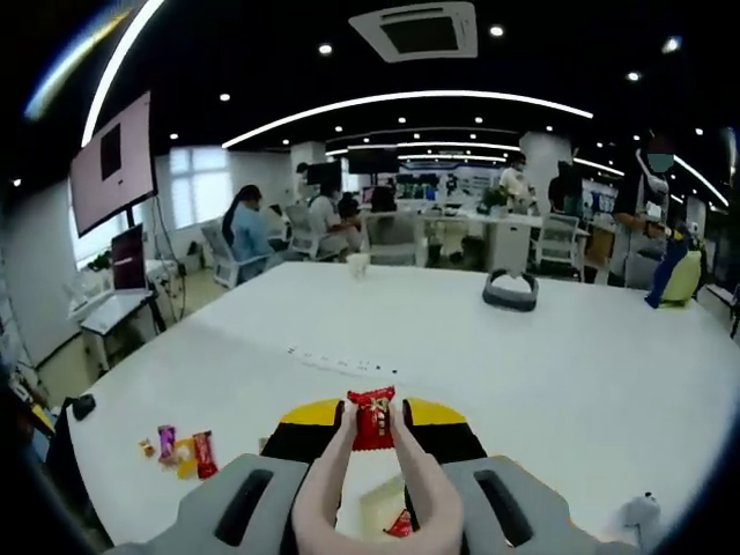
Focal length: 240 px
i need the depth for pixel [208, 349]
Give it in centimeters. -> It's roughly 49.9 cm from the lens.
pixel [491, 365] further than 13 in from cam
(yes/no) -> Yes
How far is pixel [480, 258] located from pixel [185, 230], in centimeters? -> 527.2 cm
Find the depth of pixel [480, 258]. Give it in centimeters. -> About 317.4 cm.
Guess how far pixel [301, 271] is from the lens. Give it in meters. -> It's roughly 1.023 m from the lens.
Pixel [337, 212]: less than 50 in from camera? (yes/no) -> No
